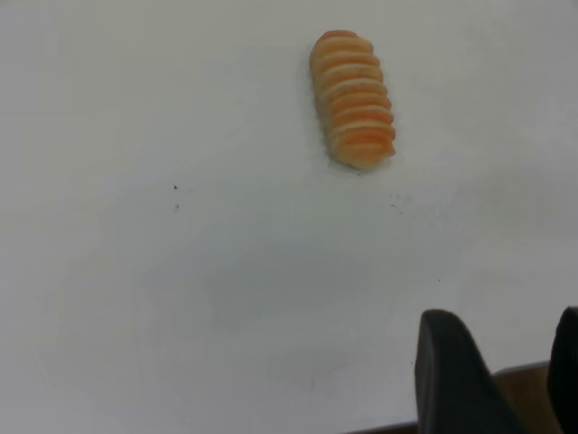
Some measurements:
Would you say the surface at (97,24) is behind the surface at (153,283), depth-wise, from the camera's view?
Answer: yep
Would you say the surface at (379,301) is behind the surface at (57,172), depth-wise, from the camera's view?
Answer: nope
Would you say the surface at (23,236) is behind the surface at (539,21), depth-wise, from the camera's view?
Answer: nope
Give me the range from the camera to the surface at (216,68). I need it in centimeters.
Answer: 55.8
